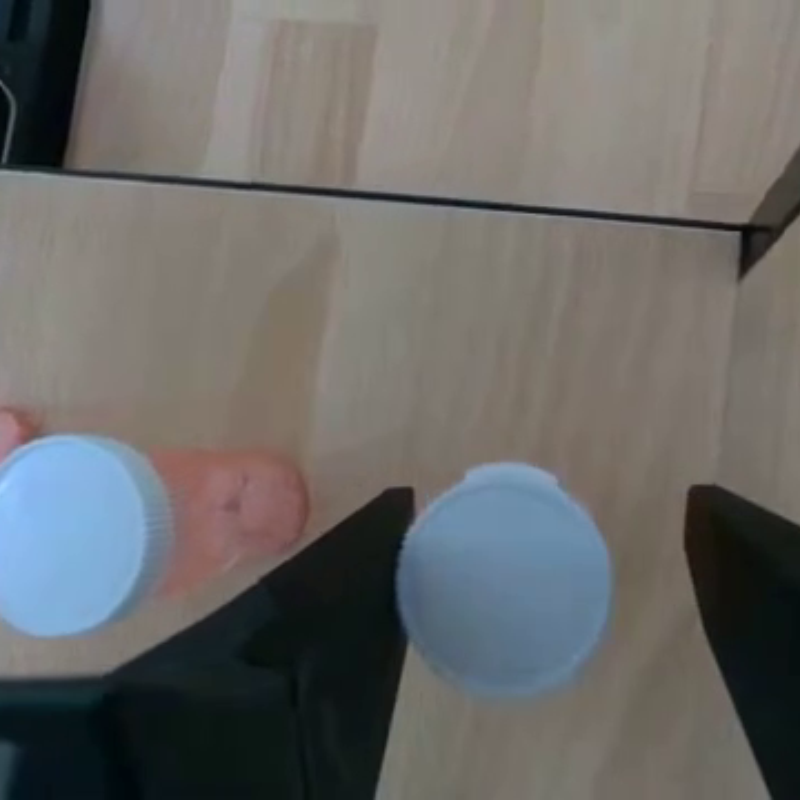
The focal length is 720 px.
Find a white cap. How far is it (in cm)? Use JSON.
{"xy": [505, 583], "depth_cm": 8.0}
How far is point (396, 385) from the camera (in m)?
0.153
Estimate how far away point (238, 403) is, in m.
0.157
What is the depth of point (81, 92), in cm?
22.2
